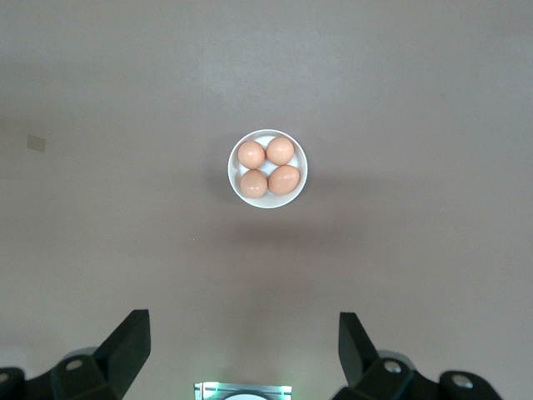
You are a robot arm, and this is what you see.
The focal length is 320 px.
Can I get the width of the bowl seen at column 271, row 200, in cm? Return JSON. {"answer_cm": 12}
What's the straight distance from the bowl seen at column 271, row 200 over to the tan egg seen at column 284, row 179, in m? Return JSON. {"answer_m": 0.04}
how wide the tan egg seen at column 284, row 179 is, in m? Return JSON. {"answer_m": 0.05}
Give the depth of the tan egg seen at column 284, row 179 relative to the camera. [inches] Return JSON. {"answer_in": 19}
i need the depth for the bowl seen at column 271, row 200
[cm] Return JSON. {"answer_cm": 51}
